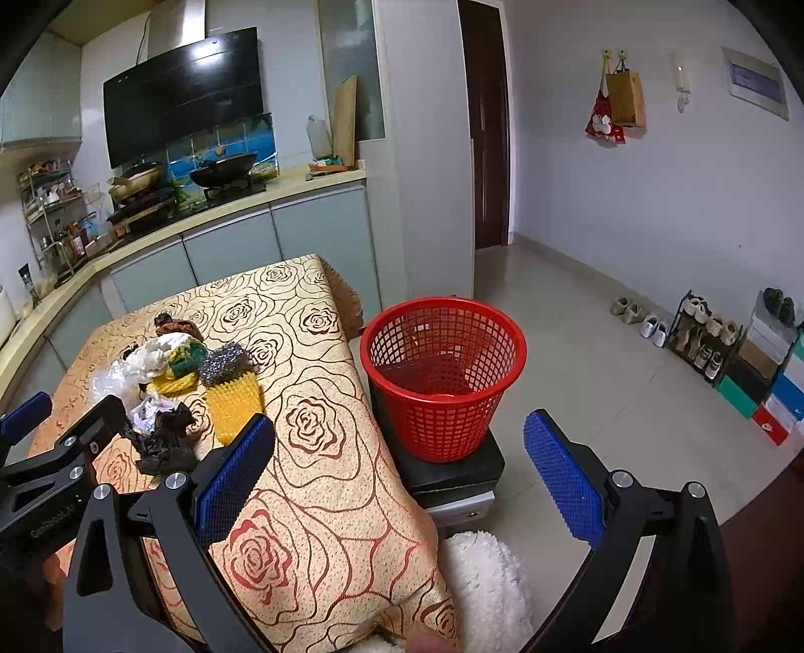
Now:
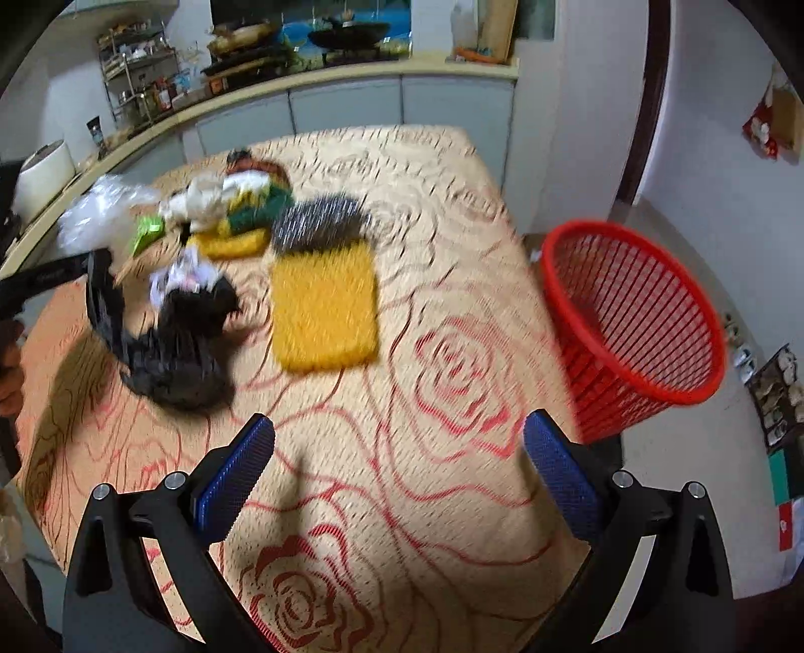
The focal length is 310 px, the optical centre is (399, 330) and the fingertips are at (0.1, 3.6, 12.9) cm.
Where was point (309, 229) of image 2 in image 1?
[219, 368]
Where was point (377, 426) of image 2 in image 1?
[273, 459]
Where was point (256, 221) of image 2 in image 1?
[188, 367]
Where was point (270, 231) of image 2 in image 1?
[197, 373]
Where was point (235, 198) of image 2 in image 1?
[171, 353]
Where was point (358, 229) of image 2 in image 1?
[246, 362]
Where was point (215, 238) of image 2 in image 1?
[165, 382]
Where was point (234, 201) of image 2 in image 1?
[171, 355]
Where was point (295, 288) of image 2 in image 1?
[220, 403]
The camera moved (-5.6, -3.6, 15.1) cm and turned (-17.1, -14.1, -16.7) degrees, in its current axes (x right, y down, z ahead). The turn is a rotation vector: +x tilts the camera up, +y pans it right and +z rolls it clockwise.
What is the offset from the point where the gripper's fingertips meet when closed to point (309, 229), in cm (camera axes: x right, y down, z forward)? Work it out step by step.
In image 1: (219, 368)
Lens distortion: too large to triangulate
Estimated depth ~ 18.8 cm
Right of the camera ~ -5.8 cm
Down from the camera ~ -6.5 cm
From the fingertips = (right, down, depth) - fingertips = (-5.8, -6.5, 18.8) - (0.1, 3.6, 12.9) = (-5.9, -10.1, 5.9) cm
Would closing now pinch that exact spot? no
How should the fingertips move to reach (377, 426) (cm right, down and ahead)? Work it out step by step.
In image 1: (273, 459)
Lens distortion: too large to triangulate
Estimated depth ~ 14.2 cm
Right of the camera ~ -1.0 cm
Down from the camera ~ 4.6 cm
From the fingertips = (right, down, depth) - fingertips = (-1.0, 4.6, 14.2) - (0.1, 3.6, 12.9) = (-1.1, 1.0, 1.3) cm
Would closing now pinch that exact spot? maybe
